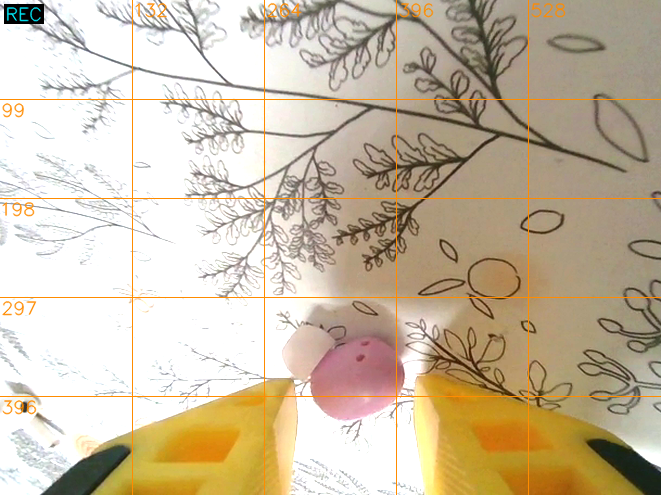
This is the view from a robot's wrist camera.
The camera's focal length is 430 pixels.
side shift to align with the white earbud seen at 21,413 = left 14 cm
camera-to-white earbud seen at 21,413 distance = 18 cm
